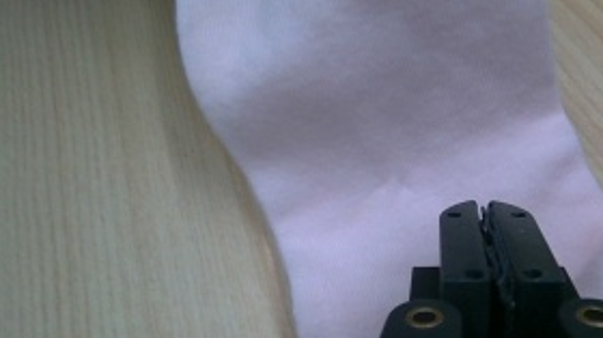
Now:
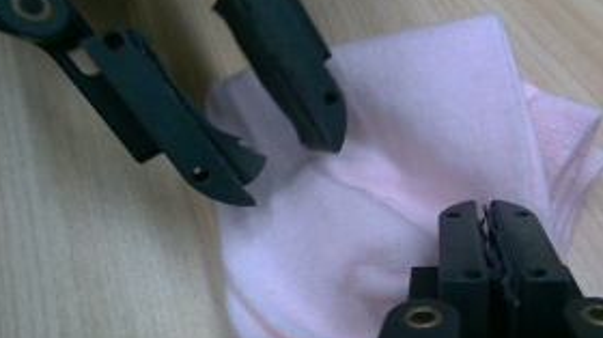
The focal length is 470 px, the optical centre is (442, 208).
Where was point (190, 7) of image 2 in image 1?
hidden
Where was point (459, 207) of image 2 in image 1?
on the gripper
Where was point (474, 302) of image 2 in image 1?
on the gripper
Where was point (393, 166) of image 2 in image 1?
hidden
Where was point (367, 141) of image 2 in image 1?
hidden
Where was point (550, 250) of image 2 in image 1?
on the gripper
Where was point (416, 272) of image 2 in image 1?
on the gripper
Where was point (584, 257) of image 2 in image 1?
out of view
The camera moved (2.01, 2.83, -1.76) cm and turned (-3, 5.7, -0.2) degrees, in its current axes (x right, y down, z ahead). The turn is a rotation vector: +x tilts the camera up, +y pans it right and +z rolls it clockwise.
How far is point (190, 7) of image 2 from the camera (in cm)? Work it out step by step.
Same point in image 1: hidden, so can't triangulate
Estimated depth ≈ 14.9 cm
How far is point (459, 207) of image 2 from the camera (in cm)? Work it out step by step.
Same point in image 1: it moves with the camera, so can't triangulate
Estimated depth ≈ 9.1 cm
